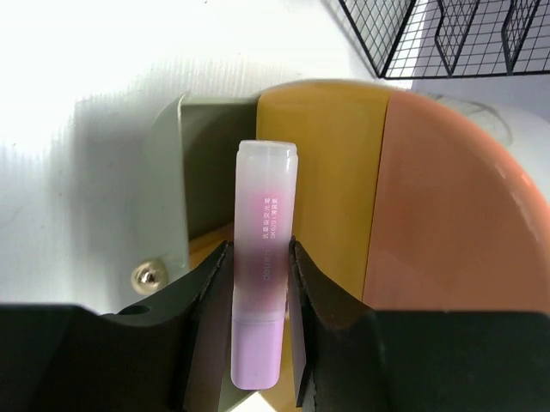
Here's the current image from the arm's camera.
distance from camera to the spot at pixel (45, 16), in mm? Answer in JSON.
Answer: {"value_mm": 191}
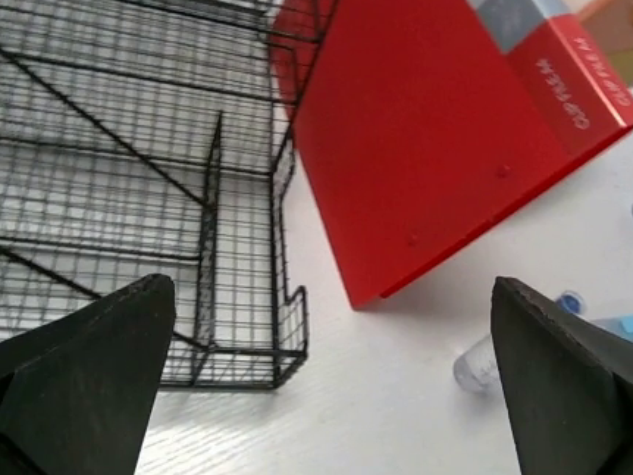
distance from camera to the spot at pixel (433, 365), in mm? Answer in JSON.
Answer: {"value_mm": 451}
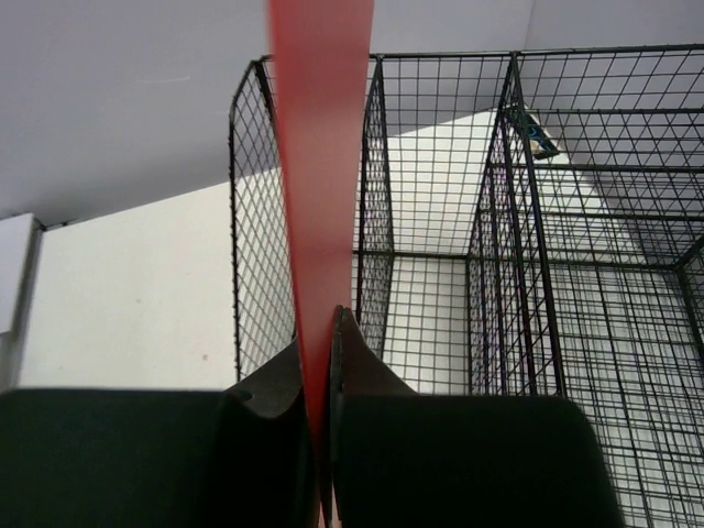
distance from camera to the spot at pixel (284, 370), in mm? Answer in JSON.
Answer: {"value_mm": 91}
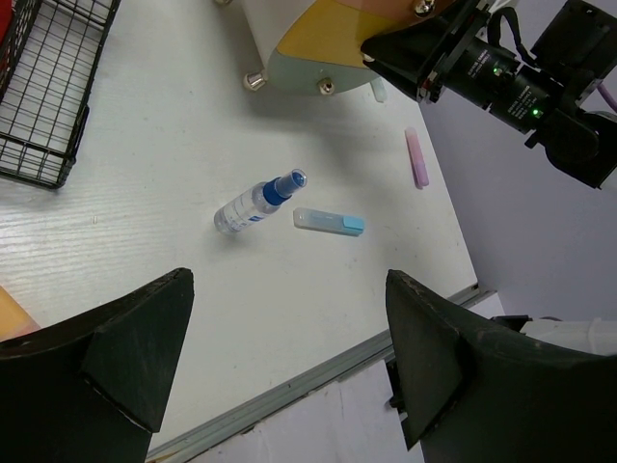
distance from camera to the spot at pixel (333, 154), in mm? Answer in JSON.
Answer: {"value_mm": 562}
